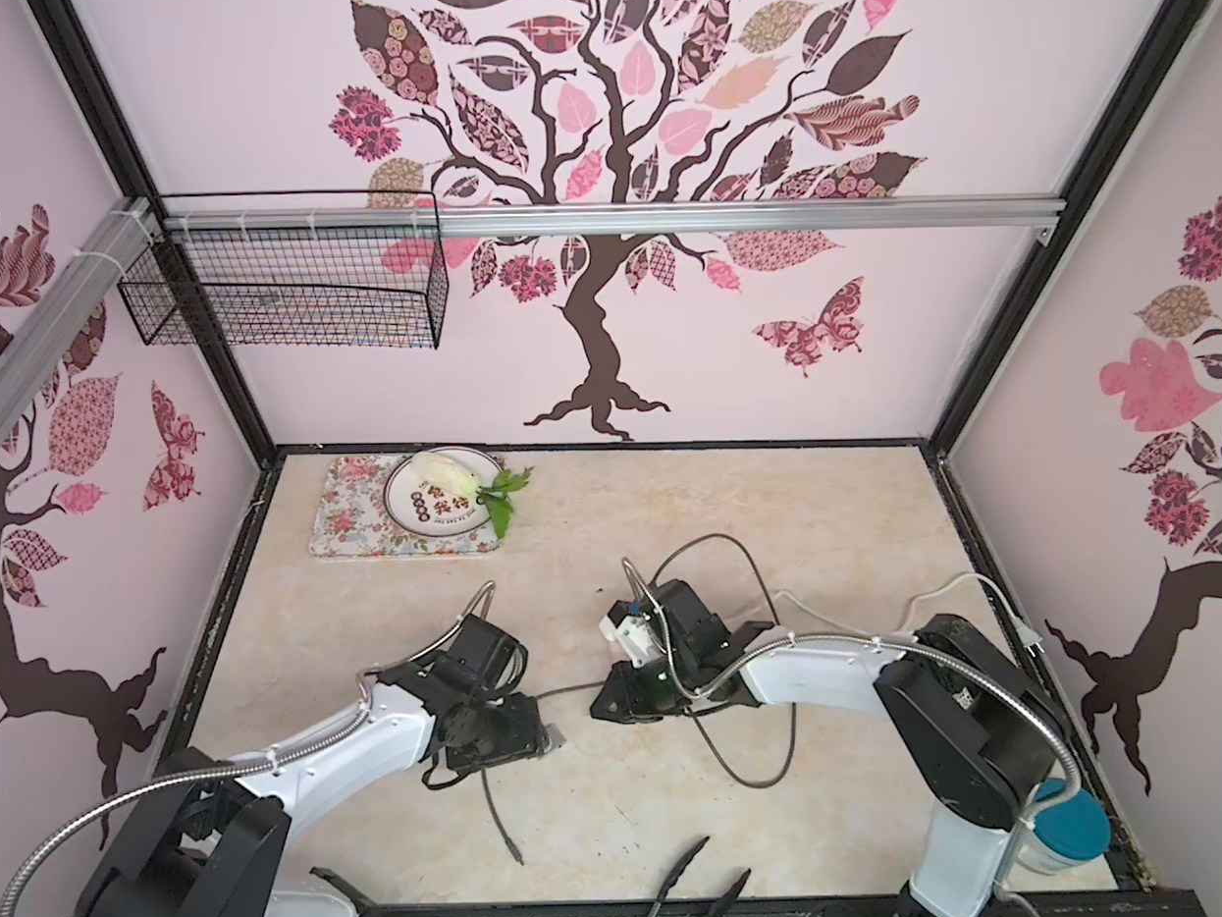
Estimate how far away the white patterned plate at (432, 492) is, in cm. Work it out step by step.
Actual size ≈ 16.0 cm
Opposite edges: (383, 492), (480, 492)
Size in the image = 480 − 383 = 97 px
Focal length ≈ 710 px
Depth = focal length × actual size ÷ size in the image = 710 × 16.0 ÷ 97 = 117.1 cm
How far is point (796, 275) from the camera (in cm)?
104.7
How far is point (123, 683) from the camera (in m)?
0.89
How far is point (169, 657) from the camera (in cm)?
98.0
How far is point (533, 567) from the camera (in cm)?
107.9
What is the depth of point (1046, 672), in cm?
101.6
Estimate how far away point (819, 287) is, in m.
1.07
